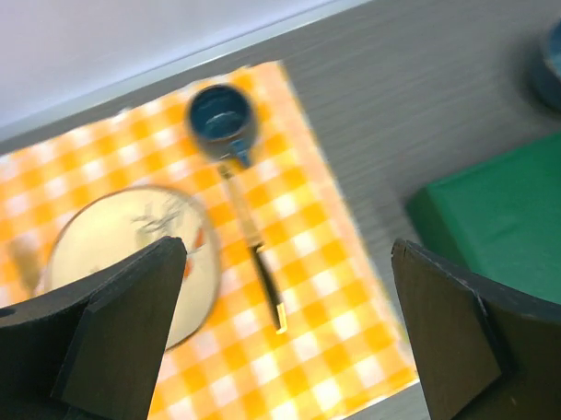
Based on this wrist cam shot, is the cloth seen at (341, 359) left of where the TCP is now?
No
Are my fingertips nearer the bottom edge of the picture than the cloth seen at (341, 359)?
No
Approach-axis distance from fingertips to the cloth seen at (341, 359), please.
3.5 centimeters
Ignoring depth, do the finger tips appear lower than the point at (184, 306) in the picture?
No
